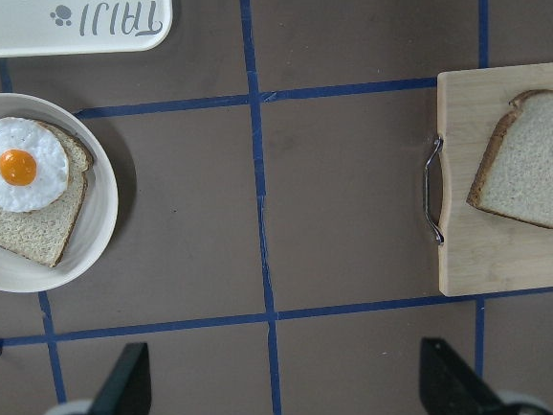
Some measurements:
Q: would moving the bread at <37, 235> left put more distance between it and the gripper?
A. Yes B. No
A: A
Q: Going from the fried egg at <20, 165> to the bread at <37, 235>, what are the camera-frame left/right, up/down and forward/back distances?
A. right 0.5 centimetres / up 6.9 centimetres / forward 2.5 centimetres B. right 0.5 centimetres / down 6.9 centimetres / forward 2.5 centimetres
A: B
